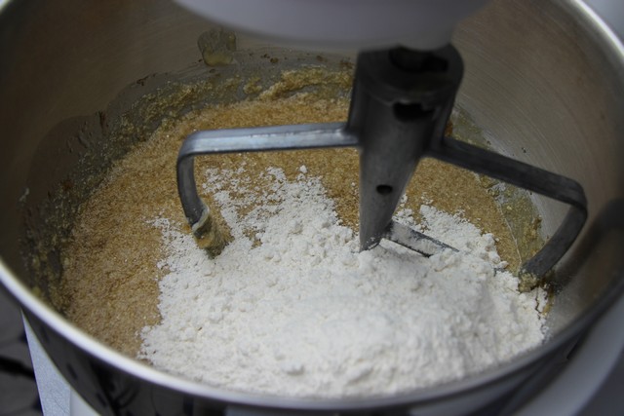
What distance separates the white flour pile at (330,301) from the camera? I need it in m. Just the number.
0.330
